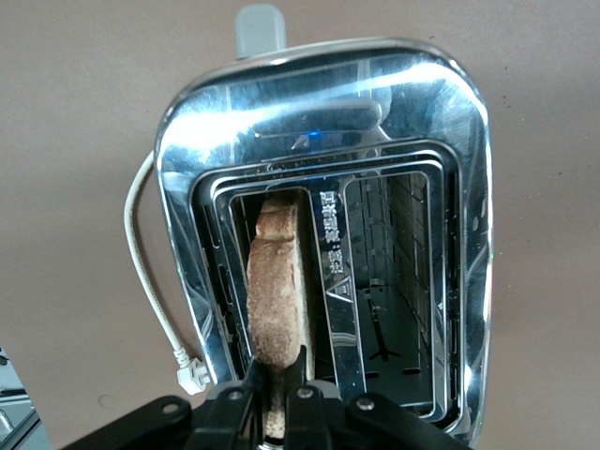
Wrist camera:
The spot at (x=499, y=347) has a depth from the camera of 400 mm.
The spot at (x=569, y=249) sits 359 mm from the camera.
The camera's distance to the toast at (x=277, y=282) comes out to 139 mm.
